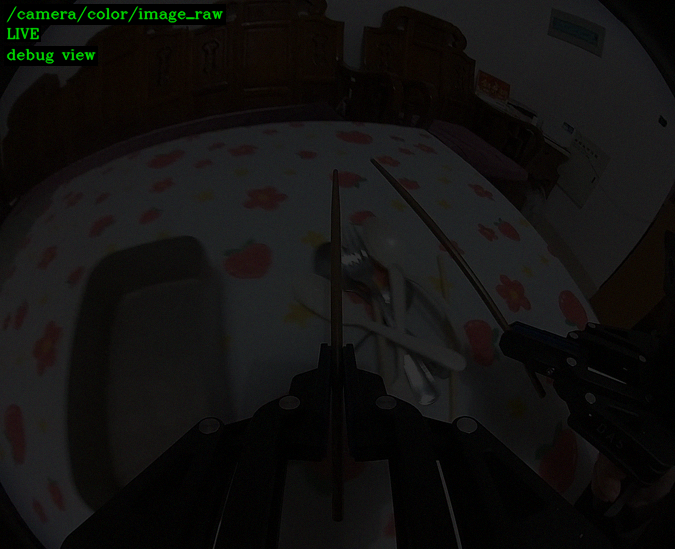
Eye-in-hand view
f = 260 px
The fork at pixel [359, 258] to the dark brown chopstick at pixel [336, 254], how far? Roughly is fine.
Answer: 86mm.
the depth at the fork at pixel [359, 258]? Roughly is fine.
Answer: 239mm.
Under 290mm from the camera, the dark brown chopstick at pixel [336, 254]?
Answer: Yep.
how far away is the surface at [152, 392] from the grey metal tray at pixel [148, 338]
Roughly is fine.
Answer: 49mm.
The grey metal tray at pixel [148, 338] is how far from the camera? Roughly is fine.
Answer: 179mm.
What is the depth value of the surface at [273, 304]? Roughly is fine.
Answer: 220mm.
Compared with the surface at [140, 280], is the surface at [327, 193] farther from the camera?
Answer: Yep.
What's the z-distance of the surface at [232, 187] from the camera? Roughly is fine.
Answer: 321mm.
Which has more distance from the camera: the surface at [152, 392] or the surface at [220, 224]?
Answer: The surface at [220, 224].
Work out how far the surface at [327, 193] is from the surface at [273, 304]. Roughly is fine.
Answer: 182mm.
